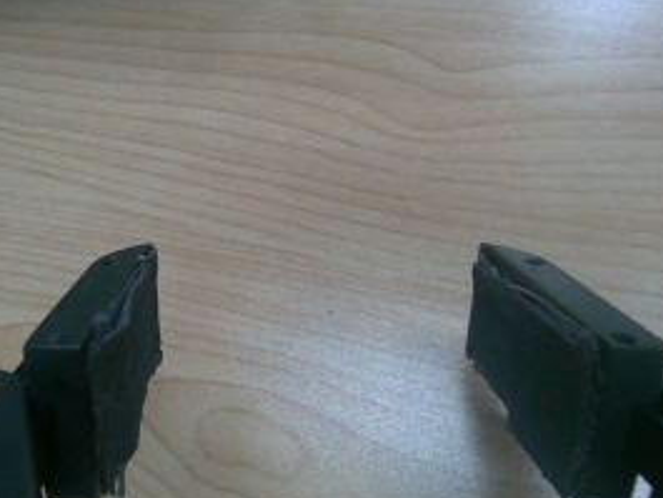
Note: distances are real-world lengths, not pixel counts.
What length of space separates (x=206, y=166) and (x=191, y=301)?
4.6 cm

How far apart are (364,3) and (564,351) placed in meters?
0.157

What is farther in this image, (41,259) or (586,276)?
(41,259)

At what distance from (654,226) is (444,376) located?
60 mm

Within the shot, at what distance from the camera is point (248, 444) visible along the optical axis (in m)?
0.115

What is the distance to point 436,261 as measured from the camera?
134 millimetres

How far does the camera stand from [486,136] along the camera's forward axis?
0.503ft

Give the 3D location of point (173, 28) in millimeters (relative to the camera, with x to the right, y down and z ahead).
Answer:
(-61, -85, 204)

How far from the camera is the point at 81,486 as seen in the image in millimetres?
68

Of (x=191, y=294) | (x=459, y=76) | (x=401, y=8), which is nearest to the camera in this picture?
(x=191, y=294)

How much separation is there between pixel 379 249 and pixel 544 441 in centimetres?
6.7

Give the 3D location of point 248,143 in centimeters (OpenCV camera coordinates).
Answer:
(-2.5, -3.2, 16.4)

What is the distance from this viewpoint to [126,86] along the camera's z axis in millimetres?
189

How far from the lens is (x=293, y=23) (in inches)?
7.62

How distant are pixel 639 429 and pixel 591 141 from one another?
9.7cm

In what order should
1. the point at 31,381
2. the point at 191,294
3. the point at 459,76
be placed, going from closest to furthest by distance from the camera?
the point at 31,381
the point at 191,294
the point at 459,76

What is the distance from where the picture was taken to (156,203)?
15.6 centimetres

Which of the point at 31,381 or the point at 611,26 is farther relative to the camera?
the point at 611,26

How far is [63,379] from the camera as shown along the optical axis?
64 millimetres

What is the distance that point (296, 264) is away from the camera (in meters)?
0.139

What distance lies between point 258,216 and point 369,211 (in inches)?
1.18

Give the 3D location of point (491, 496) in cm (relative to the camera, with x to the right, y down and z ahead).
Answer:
(3.0, 4.6, 10.5)
